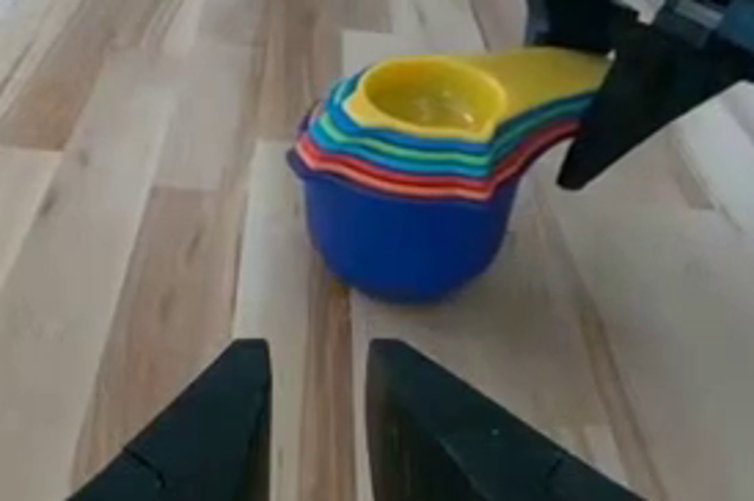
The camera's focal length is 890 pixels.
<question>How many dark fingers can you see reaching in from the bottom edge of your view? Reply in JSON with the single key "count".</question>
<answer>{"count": 2}</answer>
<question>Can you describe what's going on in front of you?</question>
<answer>A nested stack of colorful plastic measuring cups sits over a wooden surface, with a yellow cup on top and a blue one at the bottom. A black gripper-like tool at the upper right is at the cups' handles. My own dark gripper fingers are open at the bottom of the view.</answer>
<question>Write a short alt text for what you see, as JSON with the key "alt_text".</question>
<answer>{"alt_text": "Nested plastic measuring cups in bright colors on a wood-plank surface, seen past dark gripper fingers"}</answer>
<question>Teleop here, how wide is the measuring cups at [422, 166] so I can set the jaws? No need to be exact.</question>
<answer>Approximately 8 cm.</answer>
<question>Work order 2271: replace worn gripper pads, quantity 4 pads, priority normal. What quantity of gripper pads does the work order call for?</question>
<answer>4 pads</answer>
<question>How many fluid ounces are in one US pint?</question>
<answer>One US pint is 16 US fluid ounces.</answer>
